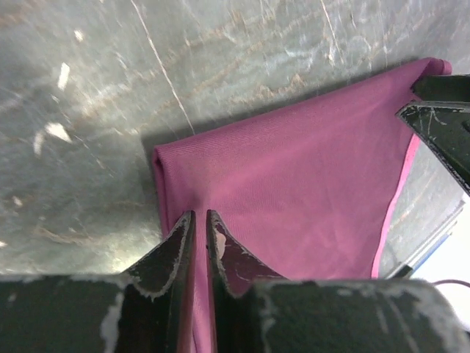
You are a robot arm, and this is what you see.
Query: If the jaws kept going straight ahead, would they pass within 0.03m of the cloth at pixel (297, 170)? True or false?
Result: False
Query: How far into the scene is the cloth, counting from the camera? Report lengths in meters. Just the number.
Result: 0.196
